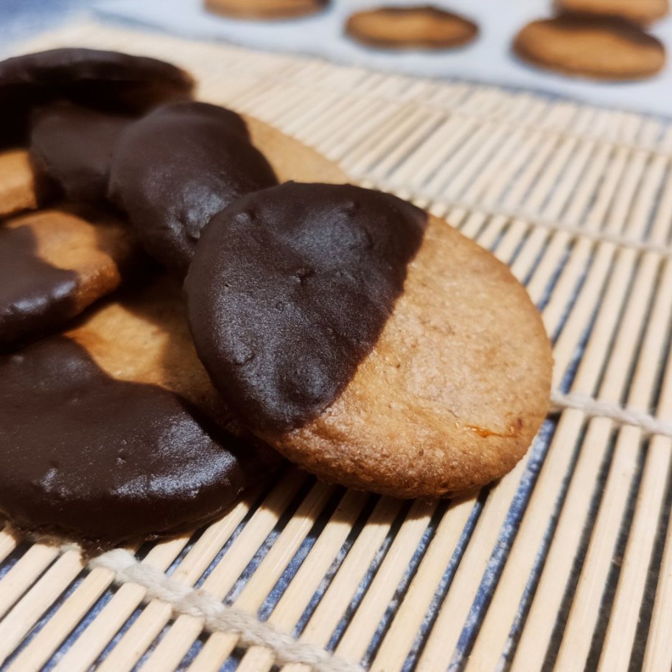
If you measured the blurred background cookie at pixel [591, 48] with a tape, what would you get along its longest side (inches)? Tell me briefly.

Probably 2.0 inches.

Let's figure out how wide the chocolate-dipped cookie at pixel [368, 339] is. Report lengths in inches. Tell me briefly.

Maybe 2.6 inches.

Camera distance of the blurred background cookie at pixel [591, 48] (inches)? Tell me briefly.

Approximately 13.9 inches.

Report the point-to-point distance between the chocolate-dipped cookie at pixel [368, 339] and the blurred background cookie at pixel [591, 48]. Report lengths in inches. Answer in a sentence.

That's roughly 8.6 inches.

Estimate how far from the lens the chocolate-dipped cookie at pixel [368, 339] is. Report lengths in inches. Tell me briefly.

Roughly 6.9 inches.

